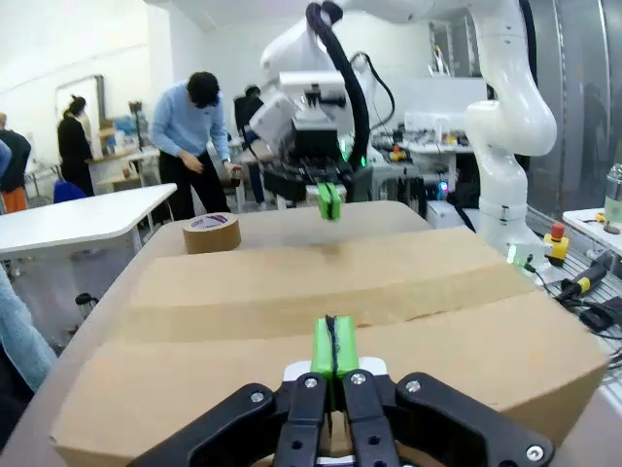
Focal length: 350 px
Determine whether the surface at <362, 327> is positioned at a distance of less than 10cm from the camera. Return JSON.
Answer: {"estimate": false}
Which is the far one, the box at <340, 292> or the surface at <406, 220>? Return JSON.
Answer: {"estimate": "surface at <406, 220>"}
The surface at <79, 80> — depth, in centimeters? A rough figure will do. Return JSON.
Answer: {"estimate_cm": 433}
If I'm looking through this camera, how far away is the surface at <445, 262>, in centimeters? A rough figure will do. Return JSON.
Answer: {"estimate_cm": 31}
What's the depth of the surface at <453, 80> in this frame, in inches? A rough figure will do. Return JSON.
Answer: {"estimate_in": 81}
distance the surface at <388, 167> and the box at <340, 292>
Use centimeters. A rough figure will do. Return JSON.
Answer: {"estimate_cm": 208}
